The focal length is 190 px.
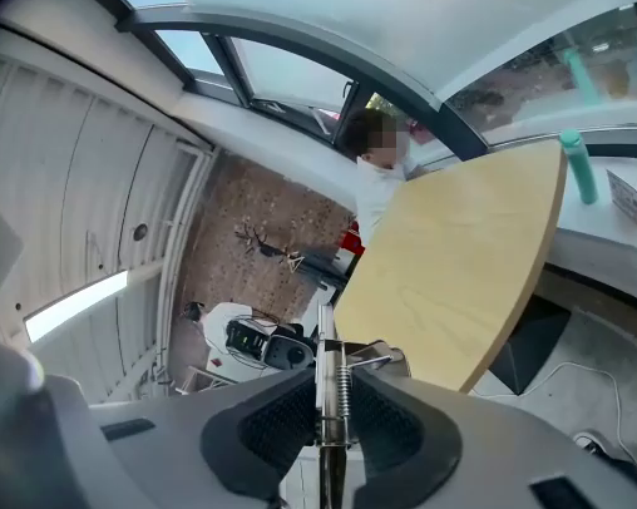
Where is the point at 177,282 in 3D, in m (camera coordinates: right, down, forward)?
(-2.383, 0.422, 2.824)

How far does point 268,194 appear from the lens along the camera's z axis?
2.71 m

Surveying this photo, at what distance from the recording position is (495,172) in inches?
10.53

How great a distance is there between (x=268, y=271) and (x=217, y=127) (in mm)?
1999

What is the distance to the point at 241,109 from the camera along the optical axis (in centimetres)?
146.3

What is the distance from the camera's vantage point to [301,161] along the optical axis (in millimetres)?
1601

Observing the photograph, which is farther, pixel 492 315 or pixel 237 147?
pixel 237 147

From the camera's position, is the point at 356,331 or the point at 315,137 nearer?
the point at 356,331

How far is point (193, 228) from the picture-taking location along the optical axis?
2.70m

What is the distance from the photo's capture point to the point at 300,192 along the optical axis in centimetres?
272.5

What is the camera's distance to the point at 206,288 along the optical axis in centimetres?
287.8

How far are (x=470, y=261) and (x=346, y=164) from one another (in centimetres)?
157.5

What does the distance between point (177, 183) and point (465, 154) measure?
3.29 meters

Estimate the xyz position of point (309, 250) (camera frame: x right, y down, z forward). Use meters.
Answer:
(-0.133, -0.062, 2.665)

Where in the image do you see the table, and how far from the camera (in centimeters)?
(459, 278), 27.5 centimeters

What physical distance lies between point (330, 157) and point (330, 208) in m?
1.20

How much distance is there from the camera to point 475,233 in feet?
0.91

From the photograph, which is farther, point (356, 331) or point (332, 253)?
point (332, 253)
